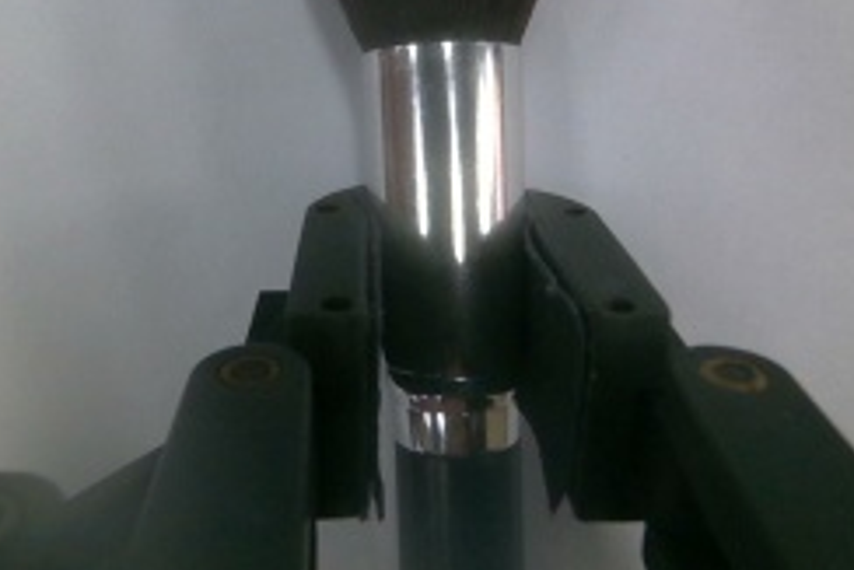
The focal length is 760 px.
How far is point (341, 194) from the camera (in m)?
0.10
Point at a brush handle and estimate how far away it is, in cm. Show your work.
Location: (456, 491)
Endpoints: (402, 536), (521, 533)
Size in pixels = √((521 − 402)² + (536 − 533)²) = 119 px
Actual size ≈ 1.3 cm
Distance from the camera = focal length × actual size ÷ size in pixels = 760 × 1.3 ÷ 119 = 8.3 cm
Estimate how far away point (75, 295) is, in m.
0.11
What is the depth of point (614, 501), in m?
0.07
